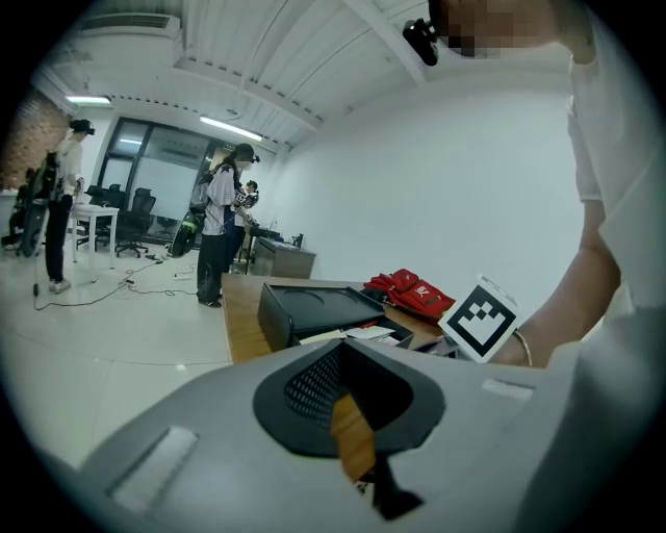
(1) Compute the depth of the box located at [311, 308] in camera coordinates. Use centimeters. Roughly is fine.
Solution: 27 cm
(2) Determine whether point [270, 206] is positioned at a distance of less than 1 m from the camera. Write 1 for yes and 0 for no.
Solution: 0
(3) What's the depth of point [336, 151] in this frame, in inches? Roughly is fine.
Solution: 66 in
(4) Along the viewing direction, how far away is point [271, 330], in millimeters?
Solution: 236 mm
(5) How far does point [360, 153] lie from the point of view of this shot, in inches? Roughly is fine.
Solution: 55 in
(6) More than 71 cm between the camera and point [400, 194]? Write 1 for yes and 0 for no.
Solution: 1
